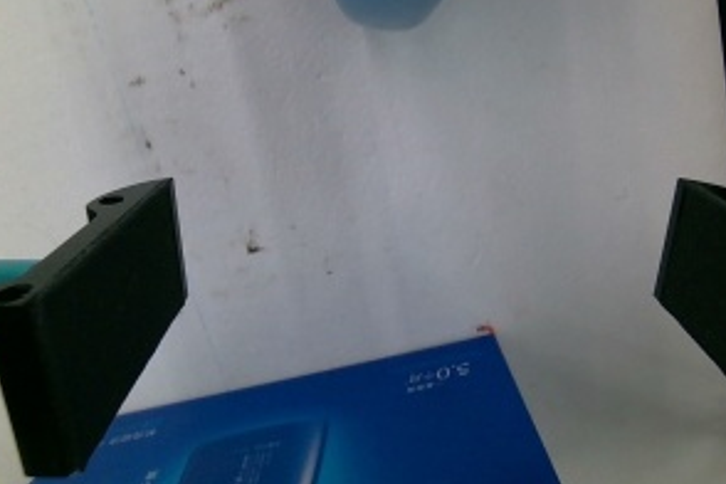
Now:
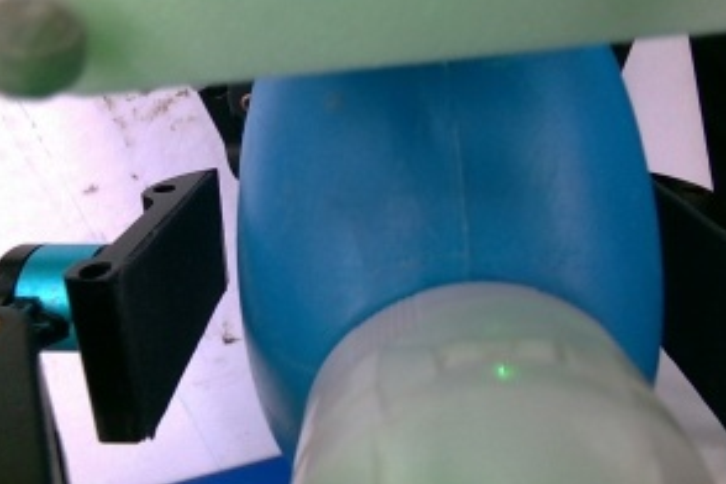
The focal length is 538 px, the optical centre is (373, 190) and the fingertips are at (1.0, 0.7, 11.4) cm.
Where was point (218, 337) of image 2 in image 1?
[242, 244]
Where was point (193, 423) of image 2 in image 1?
[206, 336]
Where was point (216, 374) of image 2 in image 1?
[235, 285]
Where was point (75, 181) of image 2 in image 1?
[123, 72]
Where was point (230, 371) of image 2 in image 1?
[250, 283]
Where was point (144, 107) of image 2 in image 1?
[200, 3]
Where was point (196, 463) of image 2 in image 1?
[202, 380]
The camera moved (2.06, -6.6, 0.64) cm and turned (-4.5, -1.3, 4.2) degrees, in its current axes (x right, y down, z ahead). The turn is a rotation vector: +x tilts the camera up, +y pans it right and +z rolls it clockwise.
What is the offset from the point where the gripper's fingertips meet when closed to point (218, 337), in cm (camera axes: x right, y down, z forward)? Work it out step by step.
Same point in image 1: (242, 244)
Lens distortion: small
With the camera's turn undone = (242, 244) rotated by (4.5, 1.3, -4.2) degrees = (258, 210)
Disparity in y = 210 - 337 = -127 px
Pixels from centre = 210 - 190 = 20 px
Depth = (focal length × move down - pixels from centre × move ahead) / disparity = (538 × (-6.6) - 20 × 0.64) / (-127) = (-3550.8 - 12.8) / (-127) = -3563.6 / (-127) = 28.1 cm
Right of the camera = (x - centre x) × depth / focal length = (218 - 373) × 28.1 / 538 = -8.1 cm
Down from the camera = (y - centre y) × depth / focal length = (337 - 190) × 28.1 / 538 = 7.7 cm
From the fingertips = (right, down, depth) - fingertips = (-8.1, 7.7, 28.1) - (1.0, 0.7, 11.4) = (-9.1, 7.0, 16.7) cm
Is that point where the fingertips would close? no
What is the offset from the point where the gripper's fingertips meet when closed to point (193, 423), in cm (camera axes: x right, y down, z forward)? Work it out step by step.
Same point in image 1: (206, 336)
Lens distortion: small
With the camera's turn undone = (206, 336) rotated by (4.5, 1.3, -4.2) degrees = (232, 302)
Disparity in y = 302 - 423 = -121 px
Pixels from centre = 302 - 190 = 112 px
Depth = (focal length × move down - pixels from centre × move ahead) / disparity = (538 × (-6.6) - 112 × 0.64) / (-121) = (-3550.8 - 71.68) / (-121) = -3622.48 / (-121) = 29.9 cm
Right of the camera ≈ -10.1 cm
Down from the camera ≈ 13.1 cm
From the fingertips = (right, down, depth) - fingertips = (-10.1, 13.1, 29.9) - (1.0, 0.7, 11.4) = (-11.1, 12.4, 18.5) cm
Is that point where the fingertips would close? no
